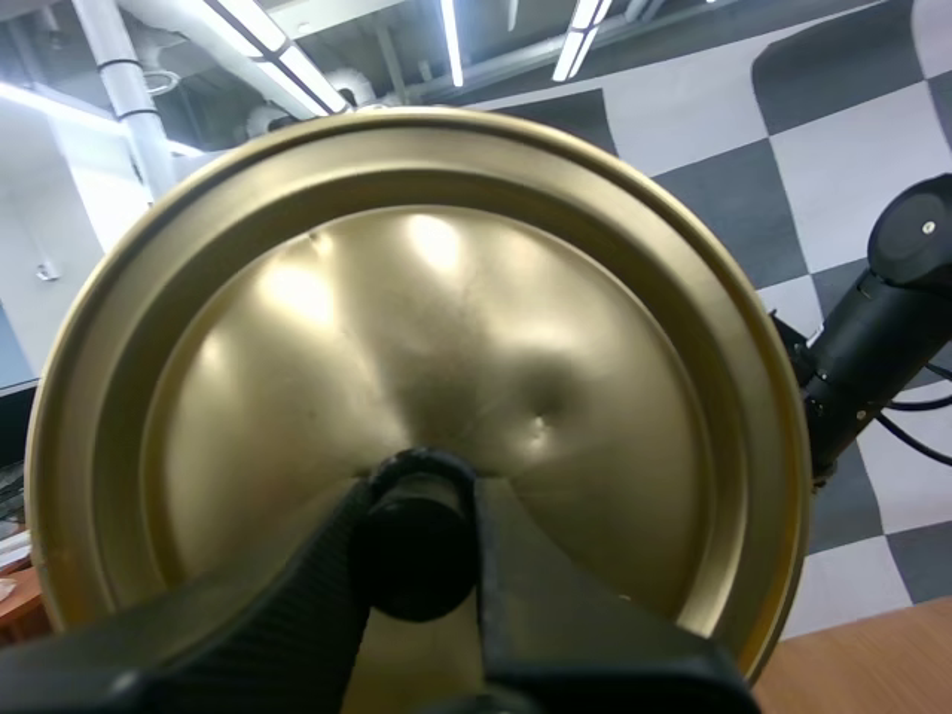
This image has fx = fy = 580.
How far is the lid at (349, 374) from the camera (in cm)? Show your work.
Actual size ≈ 18.3 cm
Edges: (54, 354), (798, 405)
Apparent size = sqrt((798 - 54)^2 + (405 - 354)^2) = 746 px
Depth = focal length * actual size / apparent size = 580 * 18.3 / 746 = 14.2 cm
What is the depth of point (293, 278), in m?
0.15
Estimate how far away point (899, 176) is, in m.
0.60
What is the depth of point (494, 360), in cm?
14.7
